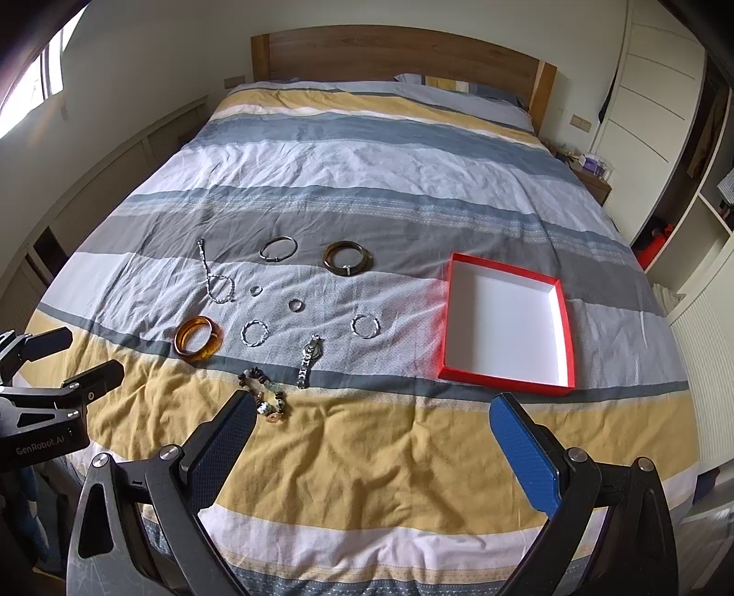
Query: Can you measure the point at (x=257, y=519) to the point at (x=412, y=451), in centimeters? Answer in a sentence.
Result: The estimated distance from the point at (x=412, y=451) to the point at (x=257, y=519) is 19.9 centimeters.
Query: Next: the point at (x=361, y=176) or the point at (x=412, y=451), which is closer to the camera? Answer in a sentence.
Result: In the comparison between the point at (x=361, y=176) and the point at (x=412, y=451), the closer to the camera is the point at (x=412, y=451).
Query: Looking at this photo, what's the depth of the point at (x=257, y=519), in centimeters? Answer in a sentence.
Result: The distance between the lens and the point at (x=257, y=519) is 23.1 centimeters.
